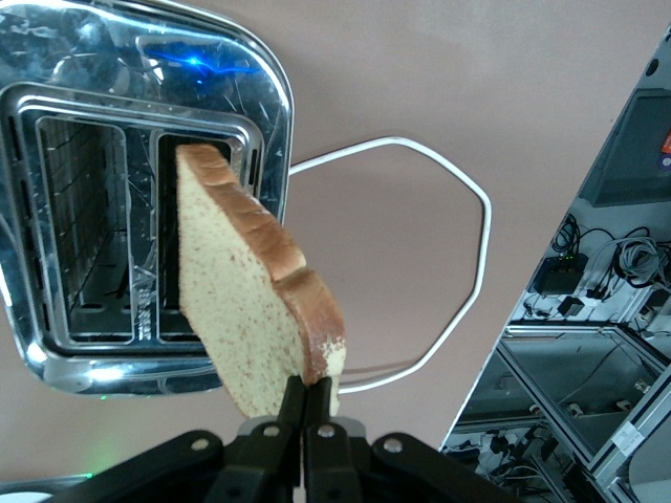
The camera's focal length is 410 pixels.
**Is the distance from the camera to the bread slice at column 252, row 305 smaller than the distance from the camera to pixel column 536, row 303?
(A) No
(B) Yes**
B

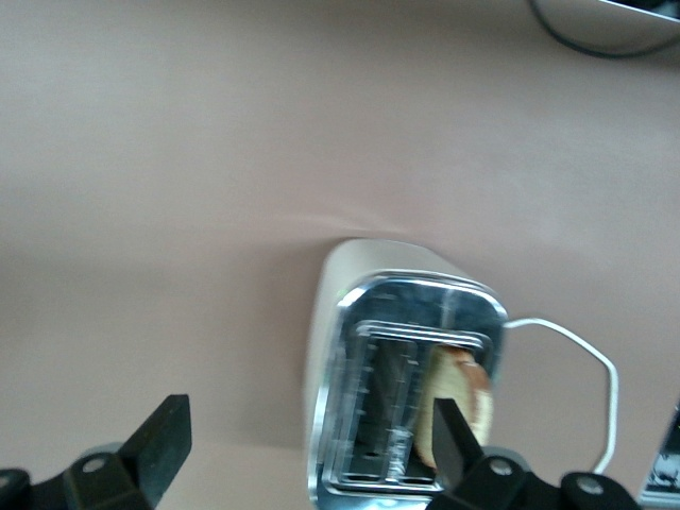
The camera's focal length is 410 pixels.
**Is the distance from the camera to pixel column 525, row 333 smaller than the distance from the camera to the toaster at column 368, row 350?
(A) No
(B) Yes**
A

